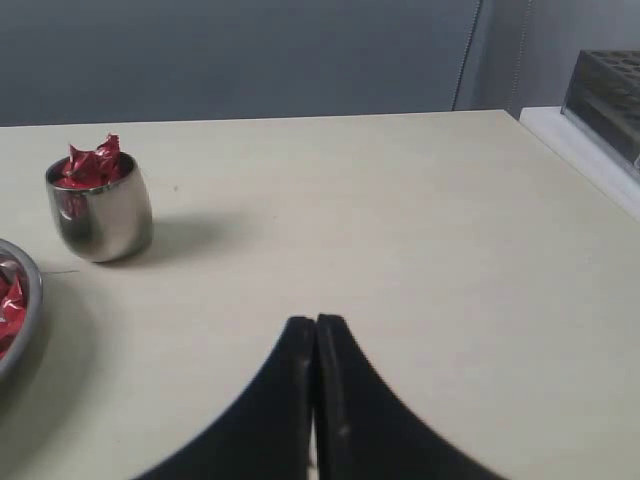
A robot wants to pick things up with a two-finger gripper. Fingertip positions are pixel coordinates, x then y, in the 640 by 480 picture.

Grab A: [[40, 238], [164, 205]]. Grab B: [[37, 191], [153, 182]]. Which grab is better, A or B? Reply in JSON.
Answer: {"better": "B", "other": "slips"}

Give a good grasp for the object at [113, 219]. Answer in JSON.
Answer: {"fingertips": [[35, 194], [154, 180]]}

